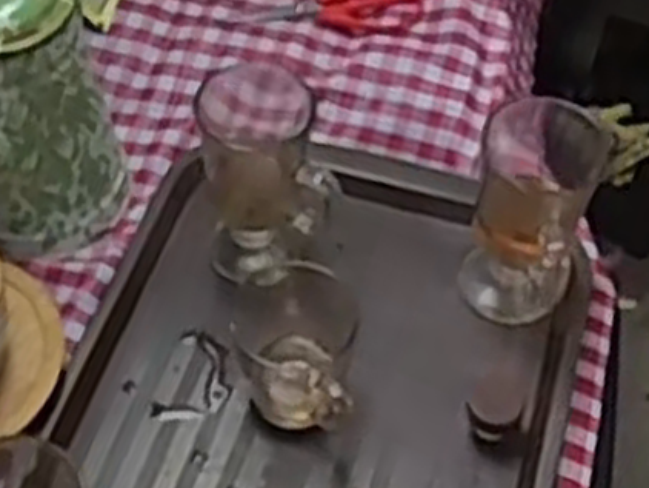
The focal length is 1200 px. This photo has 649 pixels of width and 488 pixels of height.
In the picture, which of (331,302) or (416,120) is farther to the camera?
(416,120)

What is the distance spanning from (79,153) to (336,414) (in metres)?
0.236

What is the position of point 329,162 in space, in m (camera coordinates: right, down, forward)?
(0.004, -0.059, 0.862)

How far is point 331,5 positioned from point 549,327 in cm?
30.3

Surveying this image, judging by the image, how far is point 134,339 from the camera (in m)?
0.790

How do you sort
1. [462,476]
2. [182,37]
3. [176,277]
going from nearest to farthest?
[462,476], [176,277], [182,37]

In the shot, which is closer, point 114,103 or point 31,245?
point 31,245

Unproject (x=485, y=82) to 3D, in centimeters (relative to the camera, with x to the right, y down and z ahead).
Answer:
(11.9, -12.0, 90.0)

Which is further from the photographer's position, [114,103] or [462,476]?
[114,103]

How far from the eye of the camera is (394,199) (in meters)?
0.854

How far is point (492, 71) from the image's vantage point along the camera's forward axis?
0.905 metres

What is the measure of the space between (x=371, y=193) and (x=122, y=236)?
17.7 cm

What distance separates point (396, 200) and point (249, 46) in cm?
16.5

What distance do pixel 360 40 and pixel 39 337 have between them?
337 mm

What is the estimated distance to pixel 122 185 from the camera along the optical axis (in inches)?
32.91

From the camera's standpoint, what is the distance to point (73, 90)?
0.735 meters

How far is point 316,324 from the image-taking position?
78.9 cm

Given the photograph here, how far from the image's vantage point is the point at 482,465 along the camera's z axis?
747 millimetres

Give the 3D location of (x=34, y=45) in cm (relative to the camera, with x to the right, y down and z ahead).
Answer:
(-17.0, -11.7, 68.8)

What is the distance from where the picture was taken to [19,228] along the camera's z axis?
2.588 ft

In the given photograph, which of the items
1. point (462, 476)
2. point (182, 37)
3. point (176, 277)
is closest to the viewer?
point (462, 476)

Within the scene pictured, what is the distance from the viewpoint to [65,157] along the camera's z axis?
0.762 metres

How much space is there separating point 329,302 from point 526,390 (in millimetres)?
137
